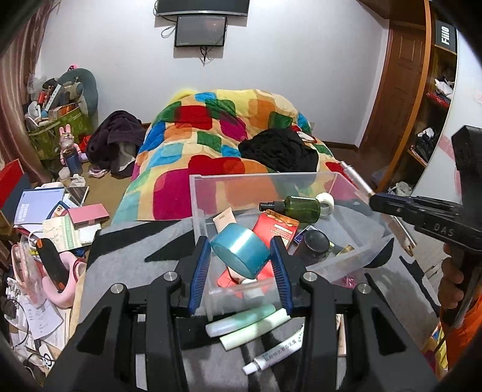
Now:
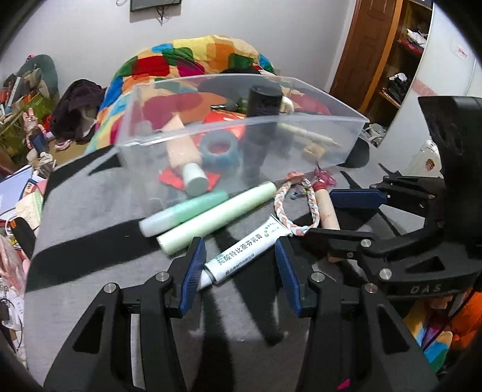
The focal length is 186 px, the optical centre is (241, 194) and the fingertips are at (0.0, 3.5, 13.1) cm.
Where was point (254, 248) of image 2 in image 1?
[289, 350]
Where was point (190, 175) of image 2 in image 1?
[253, 295]
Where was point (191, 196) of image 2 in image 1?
[247, 307]
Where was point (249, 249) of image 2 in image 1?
[286, 351]
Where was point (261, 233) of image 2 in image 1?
[296, 339]
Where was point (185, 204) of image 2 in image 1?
[243, 314]
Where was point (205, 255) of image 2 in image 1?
[254, 352]
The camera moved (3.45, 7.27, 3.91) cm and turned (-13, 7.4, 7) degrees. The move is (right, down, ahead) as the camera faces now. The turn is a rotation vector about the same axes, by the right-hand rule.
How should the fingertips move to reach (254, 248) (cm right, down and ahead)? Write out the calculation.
Same point in image 1: (289, 350)
Lens distortion: too large to triangulate
Estimated depth ≈ 12.1 cm
Right of the camera = (x − centre x) × depth / focal length = (254 − 241) × 12.1 / 186 = 0.8 cm
Down from the camera = (y − centre y) × depth / focal length = (248 − 194) × 12.1 / 186 = 3.5 cm
From the fingertips = (right, down, depth) − fingertips = (0.8, 3.5, 12.1) − (0.0, 3.5, 13.1) = (0.8, 0.0, -1.0) cm
Is that point where the fingertips would close? yes
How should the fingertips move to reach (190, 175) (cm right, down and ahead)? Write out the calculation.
Same point in image 1: (253, 295)
Lens distortion: too large to triangulate
Estimated depth ≈ 12.7 cm
Right of the camera ≈ -3.6 cm
Down from the camera ≈ -1.4 cm
From the fingertips = (right, down, depth) − fingertips = (-3.6, -1.4, 12.7) − (0.0, 3.5, 13.1) = (-3.6, -4.9, -0.4) cm
Is that point where the fingertips would close? no
